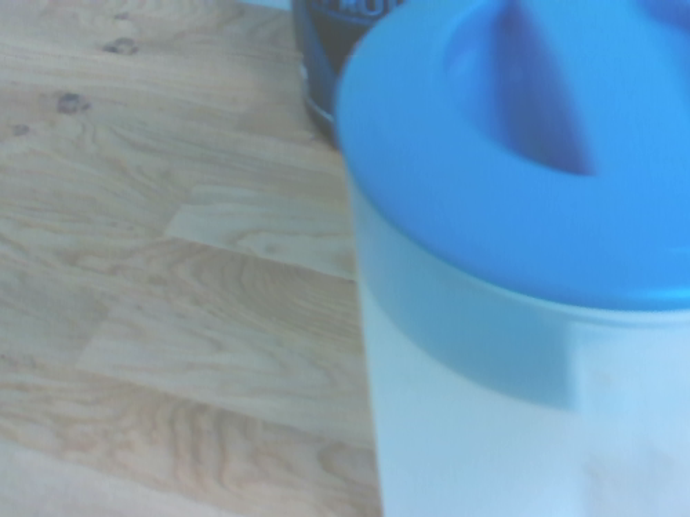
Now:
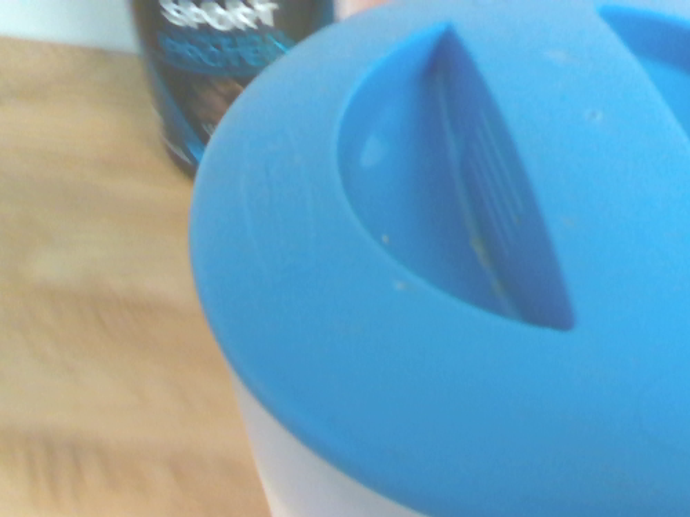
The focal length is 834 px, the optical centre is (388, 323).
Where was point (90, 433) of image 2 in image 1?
[230, 394]
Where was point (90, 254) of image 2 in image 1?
[227, 210]
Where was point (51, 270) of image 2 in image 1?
[189, 224]
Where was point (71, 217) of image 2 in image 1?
[207, 170]
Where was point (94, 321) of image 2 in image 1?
[232, 280]
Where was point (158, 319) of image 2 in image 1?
[297, 281]
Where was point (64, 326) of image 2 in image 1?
[202, 282]
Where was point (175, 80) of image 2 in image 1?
[332, 30]
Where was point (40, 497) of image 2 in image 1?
[180, 456]
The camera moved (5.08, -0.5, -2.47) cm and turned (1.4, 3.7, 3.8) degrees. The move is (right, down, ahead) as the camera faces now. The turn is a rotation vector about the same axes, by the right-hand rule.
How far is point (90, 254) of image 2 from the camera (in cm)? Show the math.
Same point in image 1: (227, 210)
Lens distortion: small
Corrected for the turn = (227, 210) rotated by (-1.4, -3.7, -3.8) degrees = (164, 242)
Parallax in x = 164 − 90 = 74 px
Pixels from centre = 164 − 388 = -224 px
Depth = (focal length × move right − pixels from centre × move ahead) ÷ parallax = (834 × 5.08 − (-224) × (-2.47)) ÷ 74 = (4236.72 − 553.28) ÷ 74 = 3683.44 ÷ 74 = 49.8 cm
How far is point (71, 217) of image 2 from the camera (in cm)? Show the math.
Same point in image 1: (207, 170)
Lens distortion: small
Corrected for the turn = (207, 170) rotated by (-1.4, -3.7, -3.8) degrees = (141, 203)
Parallax in x = 141 − 71 = 70 px
Pixels from centre = 141 − 388 = -247 px
Depth = (focal length × move right − pixels from centre × move ahead) ÷ parallax = (834 × 5.08 − (-247) × (-2.47)) ÷ 70 = (4236.72 − 610.09) ÷ 70 = 3626.63 ÷ 70 = 51.8 cm
